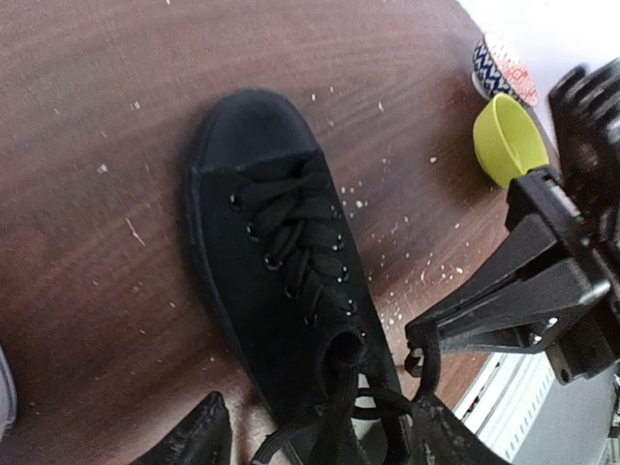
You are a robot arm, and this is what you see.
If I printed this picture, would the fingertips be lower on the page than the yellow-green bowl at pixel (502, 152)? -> Yes
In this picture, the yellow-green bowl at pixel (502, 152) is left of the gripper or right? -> Right
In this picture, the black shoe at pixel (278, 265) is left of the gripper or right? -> Left
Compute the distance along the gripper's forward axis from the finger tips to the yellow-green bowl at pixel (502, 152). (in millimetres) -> 221 millimetres
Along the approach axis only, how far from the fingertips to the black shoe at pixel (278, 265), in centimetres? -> 6.9 centimetres
